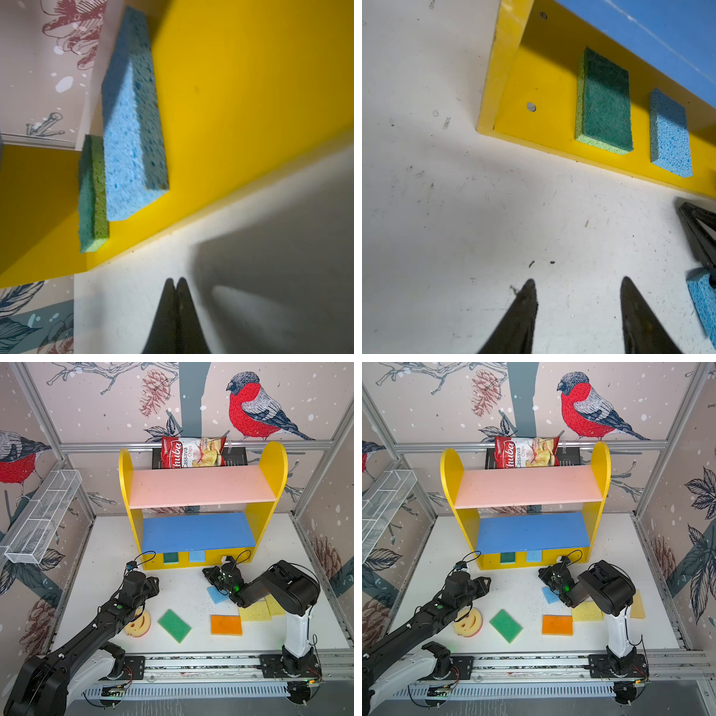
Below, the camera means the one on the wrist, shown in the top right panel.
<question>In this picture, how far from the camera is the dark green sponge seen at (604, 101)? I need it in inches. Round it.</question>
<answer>9 in</answer>
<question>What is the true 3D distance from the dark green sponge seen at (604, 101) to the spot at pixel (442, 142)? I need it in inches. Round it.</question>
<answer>7 in</answer>
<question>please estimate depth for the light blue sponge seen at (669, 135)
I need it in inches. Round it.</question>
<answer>10 in</answer>
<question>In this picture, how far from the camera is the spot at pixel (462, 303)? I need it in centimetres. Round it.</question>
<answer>16 cm</answer>
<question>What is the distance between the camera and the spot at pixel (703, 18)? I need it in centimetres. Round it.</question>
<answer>12 cm</answer>
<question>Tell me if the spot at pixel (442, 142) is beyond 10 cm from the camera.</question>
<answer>yes</answer>
